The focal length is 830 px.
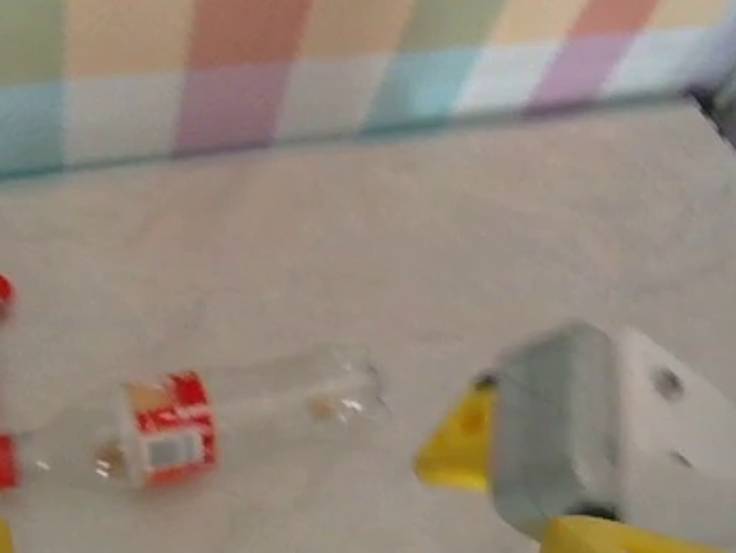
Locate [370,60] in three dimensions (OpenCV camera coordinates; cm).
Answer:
(0.1, -17.4, 66.7)

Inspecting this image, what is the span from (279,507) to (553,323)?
270mm

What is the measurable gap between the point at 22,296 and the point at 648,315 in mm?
485

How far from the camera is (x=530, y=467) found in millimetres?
174

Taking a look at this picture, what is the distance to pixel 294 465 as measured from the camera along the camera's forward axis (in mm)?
531

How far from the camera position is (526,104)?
816 mm

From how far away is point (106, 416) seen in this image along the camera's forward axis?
1.610 feet

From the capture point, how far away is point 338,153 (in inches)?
27.47

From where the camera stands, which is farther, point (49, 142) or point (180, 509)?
point (49, 142)

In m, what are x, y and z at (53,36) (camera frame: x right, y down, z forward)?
(-0.205, -0.157, 0.517)

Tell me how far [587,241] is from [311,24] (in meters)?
0.300

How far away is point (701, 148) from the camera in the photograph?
2.784 ft

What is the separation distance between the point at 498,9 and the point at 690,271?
0.912ft

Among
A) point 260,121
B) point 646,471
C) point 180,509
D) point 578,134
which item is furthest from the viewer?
point 578,134

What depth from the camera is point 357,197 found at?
2.215 ft

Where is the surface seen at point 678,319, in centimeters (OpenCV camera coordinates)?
(25.0, 3.5, 70.6)

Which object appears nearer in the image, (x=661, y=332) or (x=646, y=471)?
(x=646, y=471)

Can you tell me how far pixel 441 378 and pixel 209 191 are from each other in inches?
8.83

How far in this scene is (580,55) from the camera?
0.785 meters

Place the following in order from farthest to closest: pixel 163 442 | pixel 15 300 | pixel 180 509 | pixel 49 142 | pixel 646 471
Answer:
pixel 49 142, pixel 15 300, pixel 180 509, pixel 163 442, pixel 646 471

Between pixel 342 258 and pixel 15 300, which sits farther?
pixel 342 258

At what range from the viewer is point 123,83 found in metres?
0.576

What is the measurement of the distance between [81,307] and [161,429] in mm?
137
